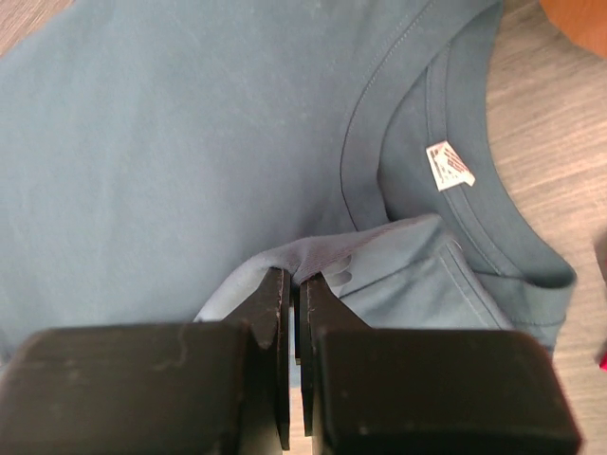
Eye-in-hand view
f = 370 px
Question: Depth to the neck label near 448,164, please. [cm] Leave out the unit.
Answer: 22.2

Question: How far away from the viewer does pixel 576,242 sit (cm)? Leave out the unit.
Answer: 20.6

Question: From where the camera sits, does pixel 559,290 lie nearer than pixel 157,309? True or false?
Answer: True.

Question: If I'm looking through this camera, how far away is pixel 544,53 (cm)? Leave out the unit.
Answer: 19.3

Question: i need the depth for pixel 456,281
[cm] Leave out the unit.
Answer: 21.6

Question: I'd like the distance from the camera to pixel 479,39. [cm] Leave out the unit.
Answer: 20.2

